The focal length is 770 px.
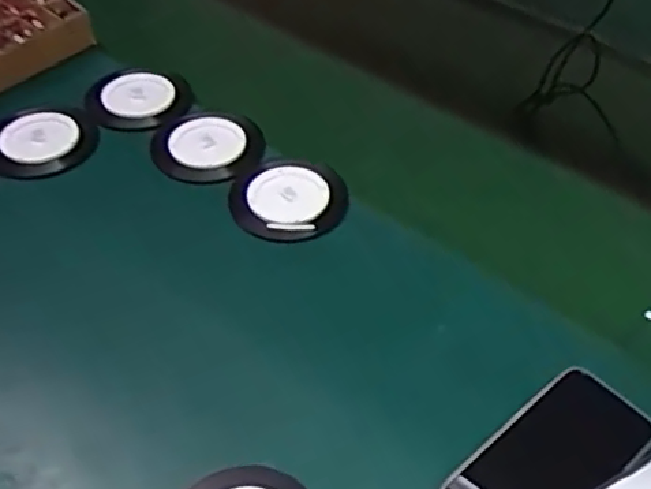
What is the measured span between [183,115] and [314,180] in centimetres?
16.3

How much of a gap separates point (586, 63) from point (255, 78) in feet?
1.341

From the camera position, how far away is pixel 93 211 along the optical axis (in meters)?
0.693

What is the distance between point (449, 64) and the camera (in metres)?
1.165

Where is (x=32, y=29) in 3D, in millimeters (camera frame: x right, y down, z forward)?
(-295, -216, 786)

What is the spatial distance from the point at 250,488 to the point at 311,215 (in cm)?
25.1

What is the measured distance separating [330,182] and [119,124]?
215mm

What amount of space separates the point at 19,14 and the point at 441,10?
1.867 feet

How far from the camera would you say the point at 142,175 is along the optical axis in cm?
70.9

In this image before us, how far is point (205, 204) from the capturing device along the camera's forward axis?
68.2cm

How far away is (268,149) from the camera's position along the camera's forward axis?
708mm

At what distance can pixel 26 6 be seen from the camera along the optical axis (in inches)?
32.37

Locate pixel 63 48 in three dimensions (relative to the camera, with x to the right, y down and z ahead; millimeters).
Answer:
(-267, -200, 796)

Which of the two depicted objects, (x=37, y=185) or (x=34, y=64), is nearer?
(x=37, y=185)

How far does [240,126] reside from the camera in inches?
29.35

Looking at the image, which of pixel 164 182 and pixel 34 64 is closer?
pixel 164 182

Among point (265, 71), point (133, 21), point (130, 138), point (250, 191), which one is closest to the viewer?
point (250, 191)

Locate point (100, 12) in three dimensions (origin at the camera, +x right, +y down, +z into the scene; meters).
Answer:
(-0.325, -0.334, 1.127)

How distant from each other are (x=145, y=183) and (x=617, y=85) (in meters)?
0.444

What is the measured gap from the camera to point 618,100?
0.715 m

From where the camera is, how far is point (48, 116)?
74.3cm

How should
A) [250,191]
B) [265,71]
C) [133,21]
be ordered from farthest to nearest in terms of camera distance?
[133,21] → [265,71] → [250,191]
